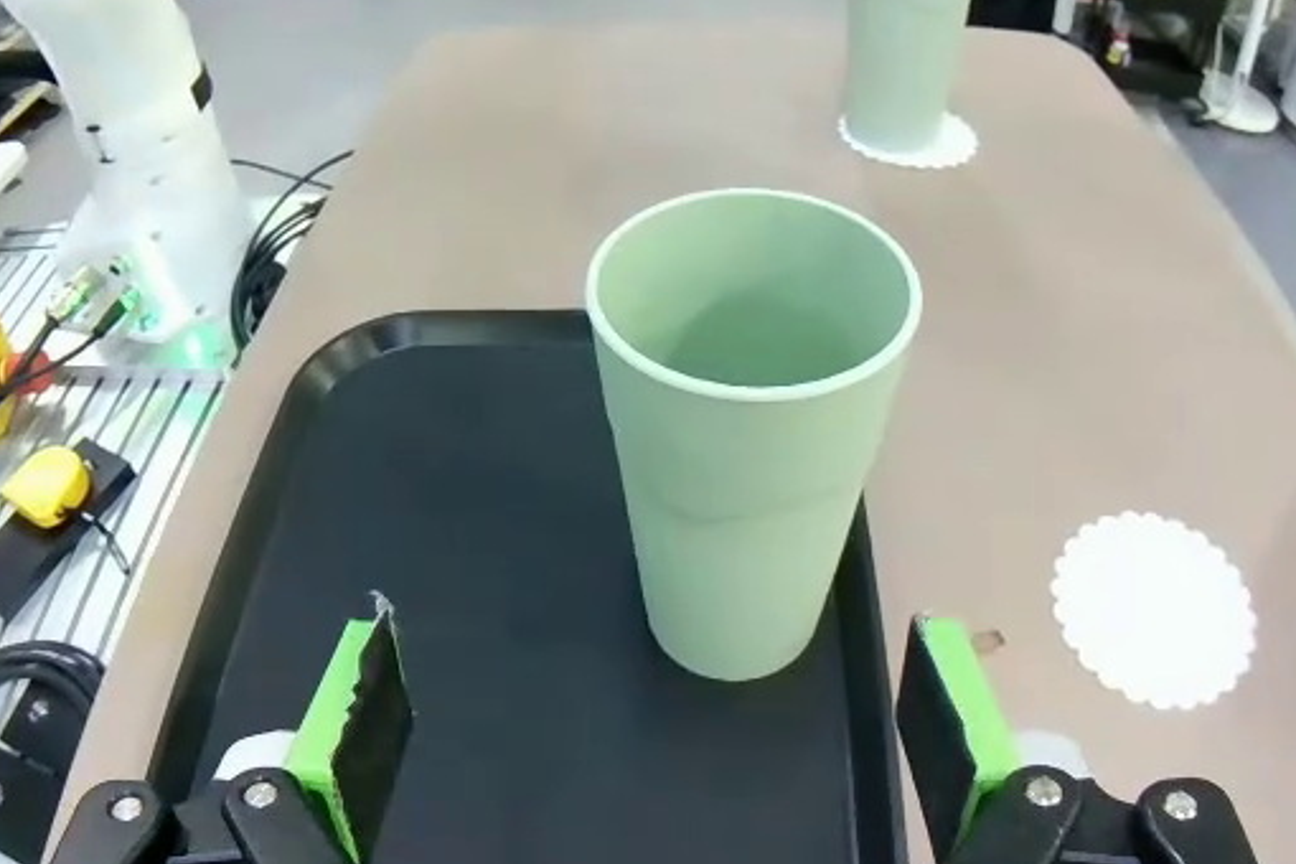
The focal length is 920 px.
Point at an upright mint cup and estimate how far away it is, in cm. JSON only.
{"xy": [756, 433], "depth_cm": 21.2}
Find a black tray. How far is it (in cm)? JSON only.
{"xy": [453, 509], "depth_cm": 38.6}
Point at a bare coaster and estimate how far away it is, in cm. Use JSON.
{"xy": [1154, 611], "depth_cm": 33.1}
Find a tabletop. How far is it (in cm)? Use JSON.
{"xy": [580, 125], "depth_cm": 62.5}
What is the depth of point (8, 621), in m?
0.511
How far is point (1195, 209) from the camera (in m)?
0.541
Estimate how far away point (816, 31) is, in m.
0.732
